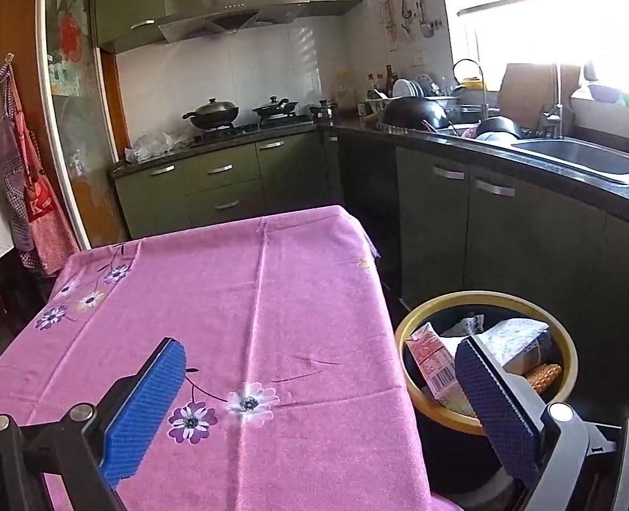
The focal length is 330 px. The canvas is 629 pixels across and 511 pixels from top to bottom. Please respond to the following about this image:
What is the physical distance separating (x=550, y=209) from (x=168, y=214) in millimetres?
1892

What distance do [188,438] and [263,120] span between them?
6.984 ft

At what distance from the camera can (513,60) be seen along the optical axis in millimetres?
1076

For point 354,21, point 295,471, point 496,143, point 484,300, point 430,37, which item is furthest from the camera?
point 354,21

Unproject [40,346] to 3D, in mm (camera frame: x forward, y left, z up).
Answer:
(370, 422, -141)

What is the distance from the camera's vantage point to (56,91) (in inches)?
41.11

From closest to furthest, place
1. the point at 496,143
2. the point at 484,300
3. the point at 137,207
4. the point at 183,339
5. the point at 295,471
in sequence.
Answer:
1. the point at 295,471
2. the point at 183,339
3. the point at 484,300
4. the point at 496,143
5. the point at 137,207

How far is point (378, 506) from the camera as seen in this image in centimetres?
17.5

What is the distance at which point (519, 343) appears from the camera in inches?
13.06

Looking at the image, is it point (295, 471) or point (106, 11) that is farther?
point (106, 11)

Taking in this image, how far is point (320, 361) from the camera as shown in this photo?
31.4 centimetres

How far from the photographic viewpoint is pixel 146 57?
6.090 feet

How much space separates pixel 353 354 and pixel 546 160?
2.016ft

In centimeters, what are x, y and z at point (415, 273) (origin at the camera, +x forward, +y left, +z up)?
(122.7, -38.2, -6.7)

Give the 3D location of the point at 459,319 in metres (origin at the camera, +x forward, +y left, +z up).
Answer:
(0.444, -0.209, -0.093)

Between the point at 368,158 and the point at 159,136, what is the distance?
144.2 cm

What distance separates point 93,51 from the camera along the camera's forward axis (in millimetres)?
1437

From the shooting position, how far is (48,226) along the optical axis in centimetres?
113.0

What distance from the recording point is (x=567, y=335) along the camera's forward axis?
32.3 cm

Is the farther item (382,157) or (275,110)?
(275,110)

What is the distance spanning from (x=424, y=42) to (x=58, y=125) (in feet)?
6.214

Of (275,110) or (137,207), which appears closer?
(137,207)

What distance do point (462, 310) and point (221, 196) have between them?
1.707m
